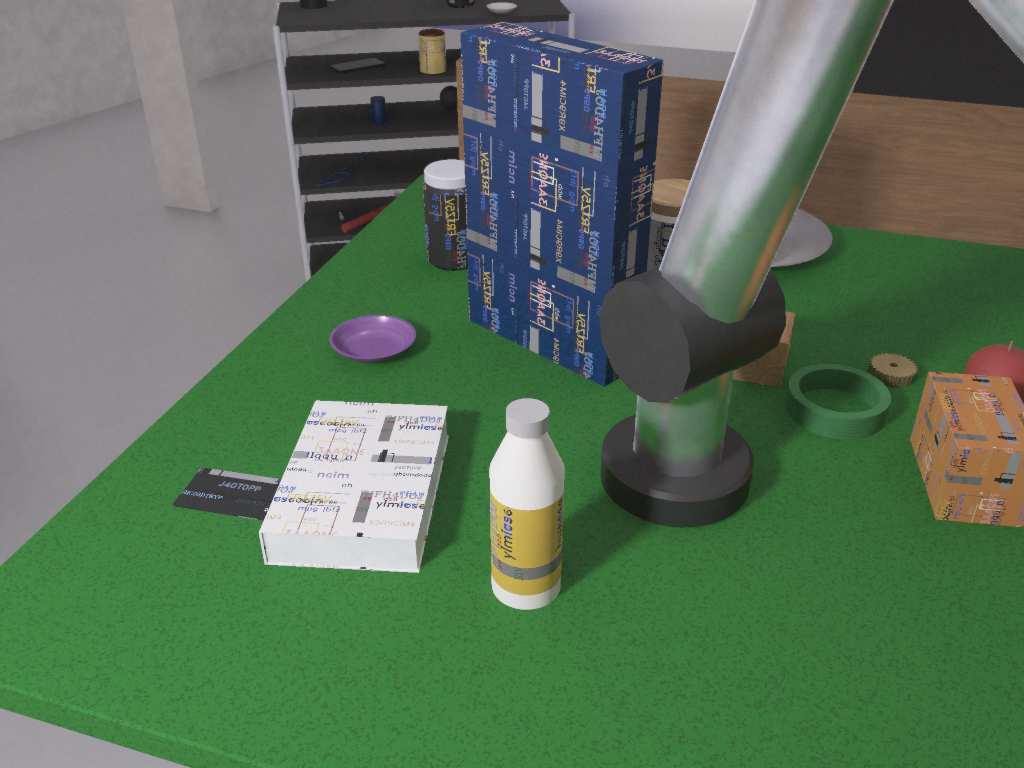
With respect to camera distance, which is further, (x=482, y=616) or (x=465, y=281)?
(x=465, y=281)

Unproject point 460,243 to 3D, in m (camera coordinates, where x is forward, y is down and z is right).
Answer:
(1.196, -0.170, -0.062)

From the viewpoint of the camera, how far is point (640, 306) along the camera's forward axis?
0.749 metres

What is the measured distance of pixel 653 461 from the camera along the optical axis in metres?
0.830

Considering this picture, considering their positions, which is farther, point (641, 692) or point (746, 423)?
point (746, 423)

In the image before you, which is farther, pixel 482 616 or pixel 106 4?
pixel 106 4

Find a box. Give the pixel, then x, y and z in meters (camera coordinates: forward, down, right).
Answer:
[971,448], at (0.791, 0.052, 0.367)

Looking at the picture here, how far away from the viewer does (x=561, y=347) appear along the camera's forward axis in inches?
40.34

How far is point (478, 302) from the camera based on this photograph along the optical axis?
3.582ft

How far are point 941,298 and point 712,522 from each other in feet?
1.707

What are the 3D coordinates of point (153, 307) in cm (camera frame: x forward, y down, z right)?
(295.3, -22.8, -107.0)

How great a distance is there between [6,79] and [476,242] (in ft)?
12.612

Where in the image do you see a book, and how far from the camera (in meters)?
(358, 488), 0.816 meters

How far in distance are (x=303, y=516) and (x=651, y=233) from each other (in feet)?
1.711

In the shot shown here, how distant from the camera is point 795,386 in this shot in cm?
96.1

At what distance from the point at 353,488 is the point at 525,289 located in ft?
1.037

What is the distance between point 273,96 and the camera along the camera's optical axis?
15.273 ft

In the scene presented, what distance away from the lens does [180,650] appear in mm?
717

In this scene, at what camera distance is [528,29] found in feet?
3.118
